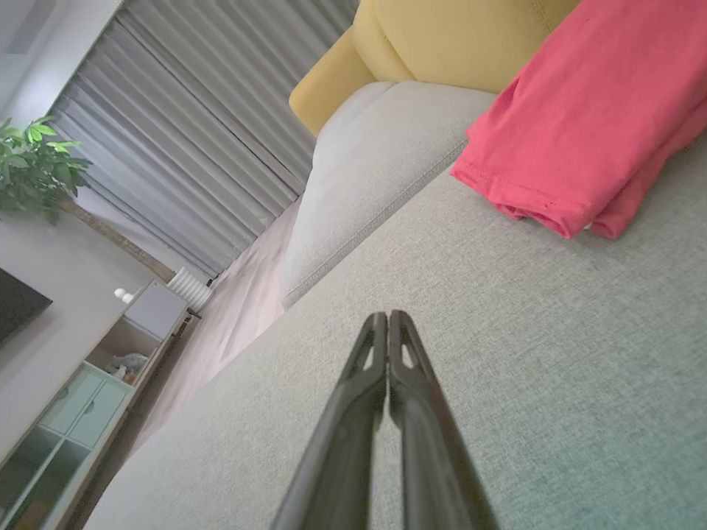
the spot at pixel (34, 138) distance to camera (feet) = 9.4
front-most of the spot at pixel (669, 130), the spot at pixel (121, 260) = spot at pixel (669, 130)
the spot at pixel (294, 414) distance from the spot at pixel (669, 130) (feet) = 0.9
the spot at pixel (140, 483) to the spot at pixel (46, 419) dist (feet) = 6.3
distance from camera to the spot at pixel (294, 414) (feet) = 0.9
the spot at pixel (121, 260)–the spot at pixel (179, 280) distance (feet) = 1.8
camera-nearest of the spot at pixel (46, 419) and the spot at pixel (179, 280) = spot at pixel (46, 419)
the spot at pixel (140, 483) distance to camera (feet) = 1.4
